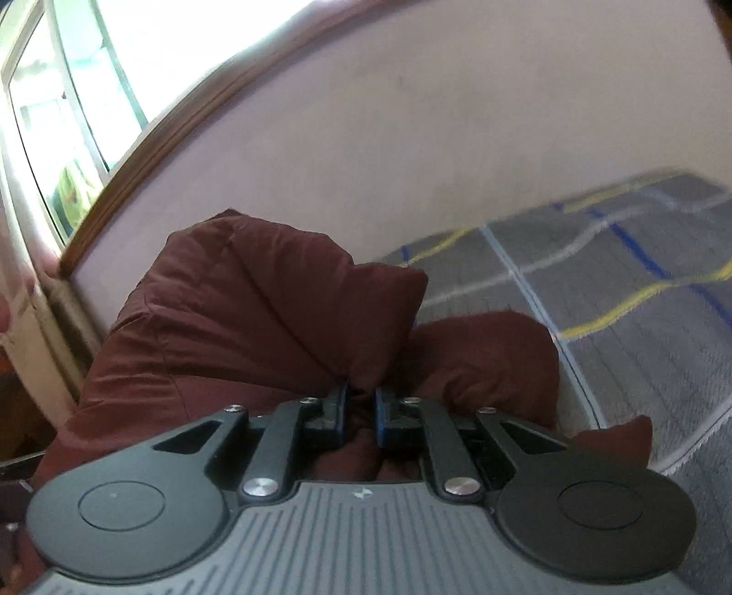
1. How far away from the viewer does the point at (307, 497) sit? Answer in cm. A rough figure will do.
5 cm
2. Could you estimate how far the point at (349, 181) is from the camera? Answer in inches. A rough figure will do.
18 in
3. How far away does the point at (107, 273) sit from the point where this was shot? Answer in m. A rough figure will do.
0.66 m
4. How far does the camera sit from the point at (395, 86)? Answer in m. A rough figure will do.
0.38 m
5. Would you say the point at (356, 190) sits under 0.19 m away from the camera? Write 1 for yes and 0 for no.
0
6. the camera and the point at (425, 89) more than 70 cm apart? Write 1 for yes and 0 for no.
0
